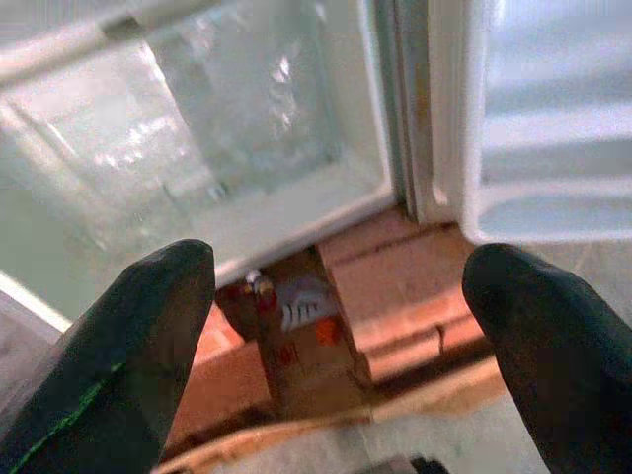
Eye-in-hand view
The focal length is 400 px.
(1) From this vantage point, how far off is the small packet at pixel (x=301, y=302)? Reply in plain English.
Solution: Seen from the camera, the small packet at pixel (x=301, y=302) lies at a depth of 67.8cm.
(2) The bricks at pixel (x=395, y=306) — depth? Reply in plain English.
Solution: In camera coordinates, the bricks at pixel (x=395, y=306) has a depth of 42.7cm.
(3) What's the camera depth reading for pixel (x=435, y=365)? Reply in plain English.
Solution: Along the camera's viewing axis, pixel (x=435, y=365) is 50.6cm out.
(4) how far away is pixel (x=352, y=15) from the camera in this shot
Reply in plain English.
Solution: Along the camera's viewing axis, pixel (x=352, y=15) is 35.9cm out.
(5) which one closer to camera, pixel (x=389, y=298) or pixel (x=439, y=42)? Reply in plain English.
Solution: Depth-wise, of pixel (x=389, y=298) and pixel (x=439, y=42), the nearer is pixel (x=439, y=42).
